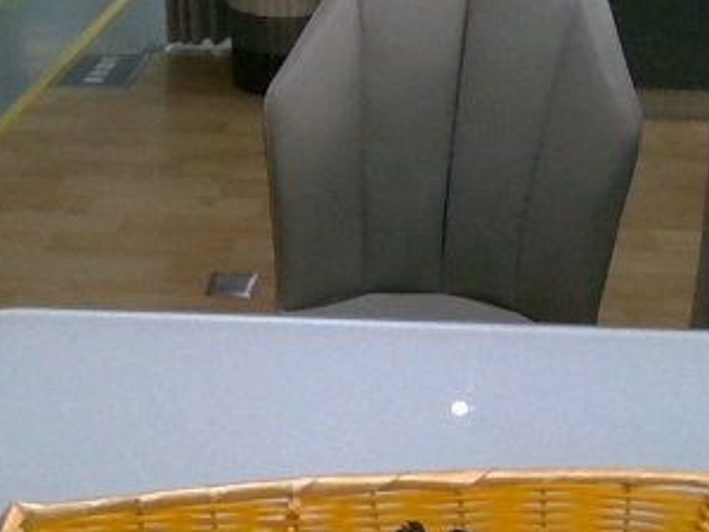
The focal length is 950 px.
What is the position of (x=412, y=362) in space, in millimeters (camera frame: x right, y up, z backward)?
(44, -75, -721)

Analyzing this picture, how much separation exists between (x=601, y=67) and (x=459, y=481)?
0.72 meters

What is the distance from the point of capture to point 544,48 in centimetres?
112.6

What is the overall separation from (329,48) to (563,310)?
0.44 meters

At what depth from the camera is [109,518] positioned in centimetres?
44.9

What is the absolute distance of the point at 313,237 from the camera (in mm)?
1241

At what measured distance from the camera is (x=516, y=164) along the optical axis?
1179 mm

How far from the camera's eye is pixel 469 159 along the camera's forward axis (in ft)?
3.94

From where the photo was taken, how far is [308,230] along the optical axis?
1231 millimetres

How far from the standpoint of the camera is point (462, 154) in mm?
1202

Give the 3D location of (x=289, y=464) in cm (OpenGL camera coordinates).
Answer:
(-4.3, -13.1, -61.0)

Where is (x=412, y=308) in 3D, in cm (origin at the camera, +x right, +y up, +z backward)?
(7.8, -5.9, -128.5)

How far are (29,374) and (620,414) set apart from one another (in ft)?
1.42

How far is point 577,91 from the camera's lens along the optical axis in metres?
1.11

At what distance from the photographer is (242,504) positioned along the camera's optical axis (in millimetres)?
462
